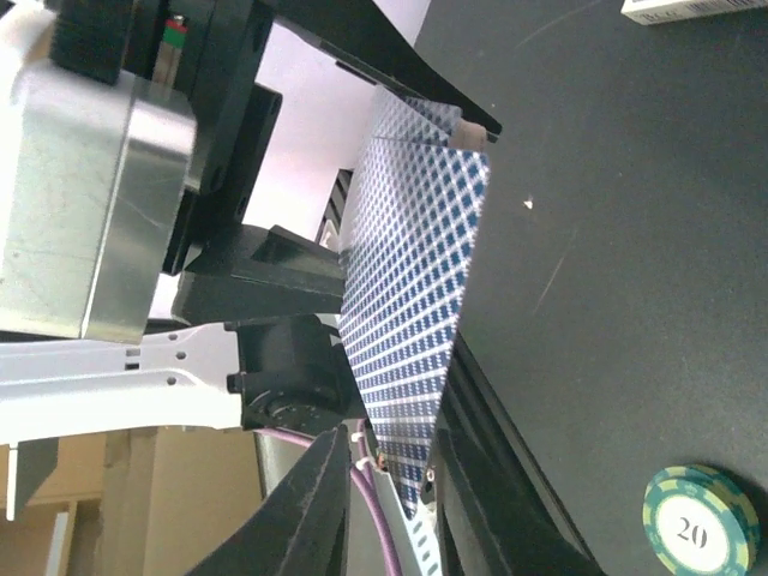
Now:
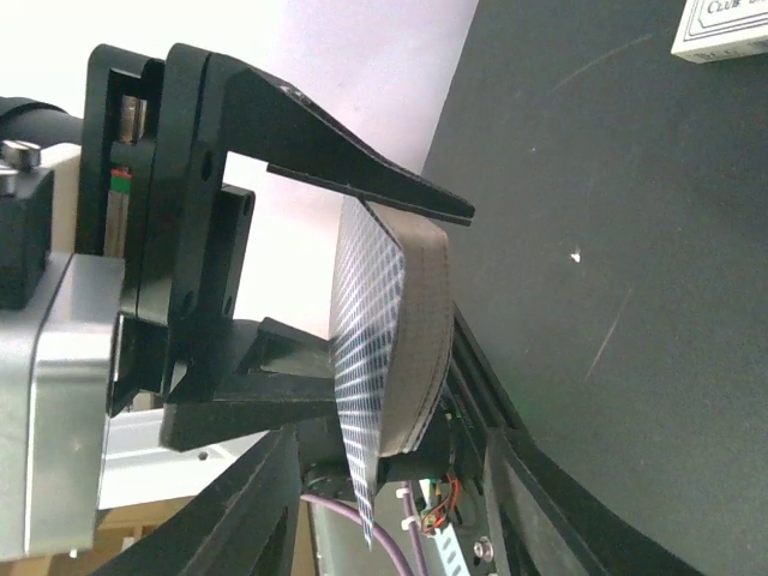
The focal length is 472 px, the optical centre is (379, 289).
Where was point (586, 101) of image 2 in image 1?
[543, 59]
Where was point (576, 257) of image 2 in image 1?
[529, 204]
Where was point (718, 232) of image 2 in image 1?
[652, 174]
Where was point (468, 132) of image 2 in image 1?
hidden
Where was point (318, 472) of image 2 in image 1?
[284, 401]
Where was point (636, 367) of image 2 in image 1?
[578, 298]
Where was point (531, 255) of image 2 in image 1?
[487, 204]
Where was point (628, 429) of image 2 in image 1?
[568, 353]
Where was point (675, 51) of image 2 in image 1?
[624, 10]
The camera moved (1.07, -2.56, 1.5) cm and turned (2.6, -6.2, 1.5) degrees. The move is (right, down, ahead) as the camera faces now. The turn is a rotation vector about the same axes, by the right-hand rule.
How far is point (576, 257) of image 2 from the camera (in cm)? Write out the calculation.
Match in image 1: (529, 204)
Lens distortion: small
Corrected for the turn = (529, 204) rotated by (-2.6, 6.2, -1.5) degrees = (584, 218)
Disparity in y = 218 - 257 = -39 px
Pixels from centre = 218 - 289 = -71 px
Depth = (focal length · move down - pixels from centre · move ahead) / disparity = (472 · (-2.56) - (-71) · 1.5) / (-39) = (-1208.32 - (-106.5)) / (-39) = -1101.82 / (-39) = 28.3 cm
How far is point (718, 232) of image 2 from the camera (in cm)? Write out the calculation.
Match in image 1: (652, 174)
Lens distortion: small
Corrected for the turn = (652, 174) rotated by (-2.6, 6.2, -1.5) degrees = (718, 181)
Disparity in y = 181 - 232 = -51 px
Pixels from centre = 181 - 289 = -108 px
Depth = (focal length · move down - pixels from centre · move ahead) / disparity = (472 · (-2.56) - (-108) · 1.5) / (-51) = (-1208.32 - (-162)) / (-51) = -1046.32 / (-51) = 20.5 cm
